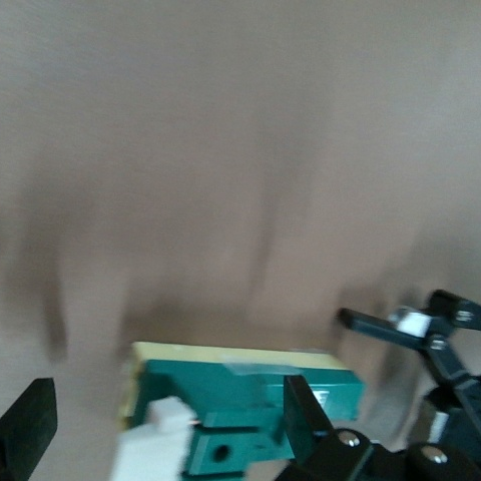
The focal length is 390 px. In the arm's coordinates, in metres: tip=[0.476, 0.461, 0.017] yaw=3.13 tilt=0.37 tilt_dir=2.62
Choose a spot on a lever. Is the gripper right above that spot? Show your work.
Lever: pixel (158, 441)
Where the gripper would land: (170, 383)
Error right in the picture: about -0.012 m
Error up in the picture: about -0.003 m
Picture right, in the arm's axes = (cos(yaw), sin(yaw)) = (cos(3.13), sin(3.13)) = (-1.000, 0.012)
Picture up, in the arm's axes = (-sin(yaw), cos(yaw)) = (-0.012, -1.000)
Move = error right * picture right + error up * picture up = -0.012 * (-1.000, 0.012) + (-0.003) * (-0.012, -1.000) = (0.012, 0.003) m
Goal = tip + move = (0.476, 0.461) + (0.012, 0.003) = (0.488, 0.464) m
Length of the move = sqrt(0.012^2 + 0.003^2) = 0.012 m
Lined up (within 0.02 m)? 0.012 < 0.02, so yes
